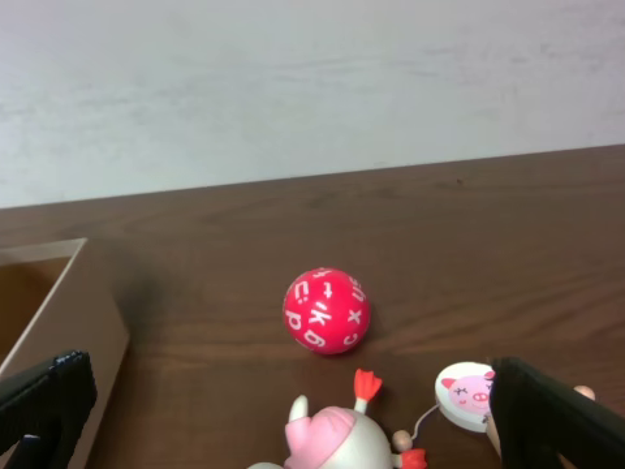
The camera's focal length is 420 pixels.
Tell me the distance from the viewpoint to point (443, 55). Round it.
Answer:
I'd estimate 21 in.
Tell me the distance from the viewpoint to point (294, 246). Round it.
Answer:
I'd estimate 18 in.
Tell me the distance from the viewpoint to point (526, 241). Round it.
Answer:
I'd estimate 17 in.
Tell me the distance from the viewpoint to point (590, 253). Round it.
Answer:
I'd estimate 16 in.
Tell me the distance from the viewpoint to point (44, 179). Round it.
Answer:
I'd estimate 24 in.
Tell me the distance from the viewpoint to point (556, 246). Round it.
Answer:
I'd estimate 16 in.
